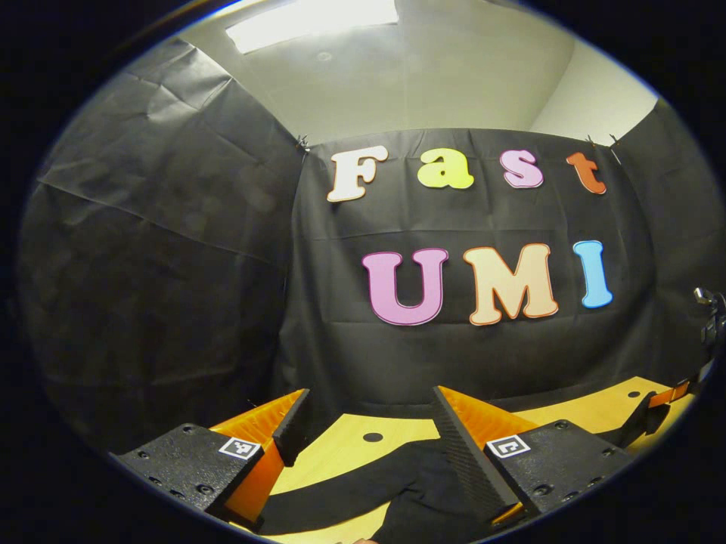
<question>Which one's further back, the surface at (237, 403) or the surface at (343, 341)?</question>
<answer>The surface at (343, 341)</answer>
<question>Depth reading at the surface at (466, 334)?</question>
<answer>28.8 in</answer>
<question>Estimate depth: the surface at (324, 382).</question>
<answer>34.8 in</answer>
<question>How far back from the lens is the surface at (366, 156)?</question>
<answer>39.8 in</answer>
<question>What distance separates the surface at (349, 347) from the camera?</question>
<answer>34.2 in</answer>
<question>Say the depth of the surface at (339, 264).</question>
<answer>37.3 in</answer>
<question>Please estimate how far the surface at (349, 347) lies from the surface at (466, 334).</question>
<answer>17.1 in</answer>
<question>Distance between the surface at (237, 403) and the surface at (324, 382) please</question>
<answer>16.3 in</answer>
